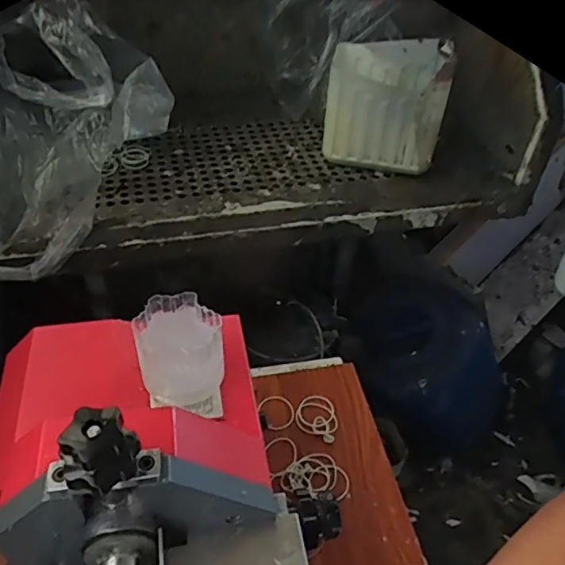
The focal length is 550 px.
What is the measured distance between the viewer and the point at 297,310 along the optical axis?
1.292 m

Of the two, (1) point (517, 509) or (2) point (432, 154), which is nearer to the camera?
(2) point (432, 154)

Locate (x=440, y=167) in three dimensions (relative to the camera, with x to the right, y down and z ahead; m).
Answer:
(0.287, -0.209, 0.997)

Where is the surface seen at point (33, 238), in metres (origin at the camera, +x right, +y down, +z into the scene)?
(-0.366, -0.065, 0.809)

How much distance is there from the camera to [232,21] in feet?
3.721

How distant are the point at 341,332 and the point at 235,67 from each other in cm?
65.0

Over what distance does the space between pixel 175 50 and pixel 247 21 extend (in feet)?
0.524

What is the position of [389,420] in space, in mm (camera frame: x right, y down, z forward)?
(265, 342, 1366)

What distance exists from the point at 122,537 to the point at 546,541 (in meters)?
0.283

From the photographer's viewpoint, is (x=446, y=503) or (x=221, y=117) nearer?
(x=221, y=117)

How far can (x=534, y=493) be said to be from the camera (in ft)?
4.672

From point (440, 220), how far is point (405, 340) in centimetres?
42.3

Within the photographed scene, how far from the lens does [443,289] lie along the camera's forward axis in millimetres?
1209

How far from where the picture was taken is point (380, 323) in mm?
1344

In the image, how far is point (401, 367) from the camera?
1.290 meters

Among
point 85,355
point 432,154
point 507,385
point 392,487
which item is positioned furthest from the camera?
point 507,385

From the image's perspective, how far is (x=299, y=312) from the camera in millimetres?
1290

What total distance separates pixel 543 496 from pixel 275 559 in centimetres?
125.6

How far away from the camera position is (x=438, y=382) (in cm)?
128.7

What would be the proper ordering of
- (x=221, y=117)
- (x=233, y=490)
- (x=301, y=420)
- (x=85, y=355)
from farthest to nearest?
(x=221, y=117)
(x=301, y=420)
(x=85, y=355)
(x=233, y=490)

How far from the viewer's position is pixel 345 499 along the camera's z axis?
63.5 centimetres

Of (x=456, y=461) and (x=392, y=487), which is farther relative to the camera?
(x=456, y=461)

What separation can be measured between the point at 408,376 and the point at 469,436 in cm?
34.4
